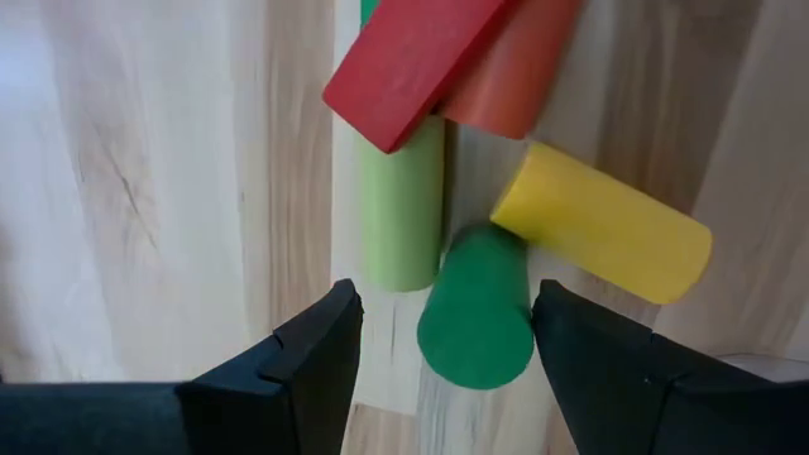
With columns numbered from the left edge, is the column shift that would bring the yellow cylinder near (607,234) to the centre negative or positive? negative
If this photo were mirrored by mistake, on which side of the yellow cylinder near (607,234) would the upright green cylinder near (477,321) appear, left or right? right
If the picture loses rows of pixels from its top, does the upright green cylinder near (477,321) outlast the yellow cylinder near (607,234)? yes
